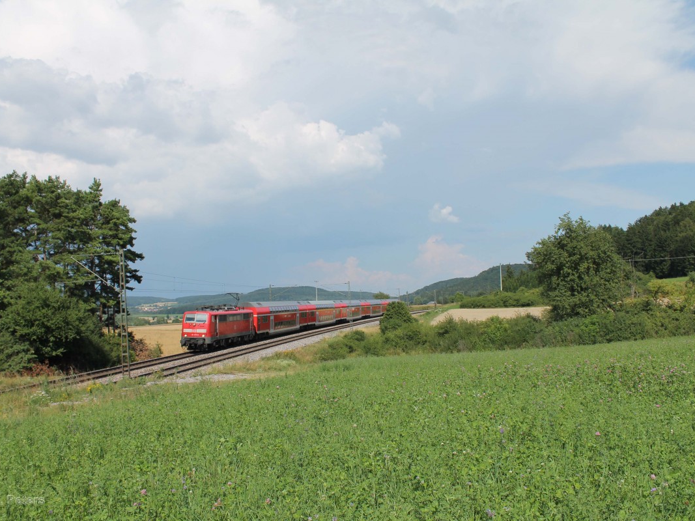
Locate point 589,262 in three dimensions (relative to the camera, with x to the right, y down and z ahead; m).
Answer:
(21.67, 0.22, 43.62)

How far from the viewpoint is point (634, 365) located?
471 inches

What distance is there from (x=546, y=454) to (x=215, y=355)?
99.4ft

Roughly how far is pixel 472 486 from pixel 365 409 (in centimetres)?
417

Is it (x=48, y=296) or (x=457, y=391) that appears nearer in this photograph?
(x=457, y=391)

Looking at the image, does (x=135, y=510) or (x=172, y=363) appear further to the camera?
(x=172, y=363)

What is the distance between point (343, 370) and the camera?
63.8 ft

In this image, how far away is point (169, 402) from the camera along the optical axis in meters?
11.7

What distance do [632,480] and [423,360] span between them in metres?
17.5

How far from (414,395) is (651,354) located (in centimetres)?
932

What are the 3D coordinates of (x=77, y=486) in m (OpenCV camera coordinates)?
(-3.25, 2.72, 5.89)

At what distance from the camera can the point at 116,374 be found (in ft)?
85.6

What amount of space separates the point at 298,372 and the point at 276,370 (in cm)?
526

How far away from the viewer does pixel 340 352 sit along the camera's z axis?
37407mm

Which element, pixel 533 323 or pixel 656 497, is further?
pixel 533 323

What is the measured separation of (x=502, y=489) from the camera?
4.97 metres

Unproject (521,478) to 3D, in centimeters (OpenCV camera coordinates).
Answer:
(182, 229, 512)

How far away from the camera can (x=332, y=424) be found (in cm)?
802

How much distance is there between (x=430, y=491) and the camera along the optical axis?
4.97 m

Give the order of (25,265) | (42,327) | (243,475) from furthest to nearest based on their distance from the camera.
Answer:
(25,265) → (42,327) → (243,475)

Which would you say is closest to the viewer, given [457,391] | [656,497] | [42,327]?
[656,497]

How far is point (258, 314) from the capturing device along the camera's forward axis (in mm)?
47040

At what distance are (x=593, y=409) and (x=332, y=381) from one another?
308 inches
